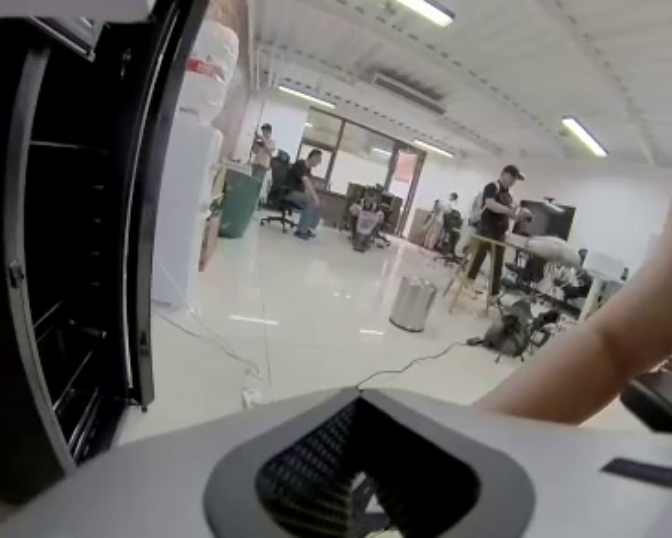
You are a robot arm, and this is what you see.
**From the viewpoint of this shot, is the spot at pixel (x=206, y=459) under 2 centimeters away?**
no

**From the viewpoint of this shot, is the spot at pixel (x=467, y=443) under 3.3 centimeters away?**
no

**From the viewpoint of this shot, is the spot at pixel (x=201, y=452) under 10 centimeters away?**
yes

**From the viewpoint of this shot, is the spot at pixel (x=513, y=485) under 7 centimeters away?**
yes

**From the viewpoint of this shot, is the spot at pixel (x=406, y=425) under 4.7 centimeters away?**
no

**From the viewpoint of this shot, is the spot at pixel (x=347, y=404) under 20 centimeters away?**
yes

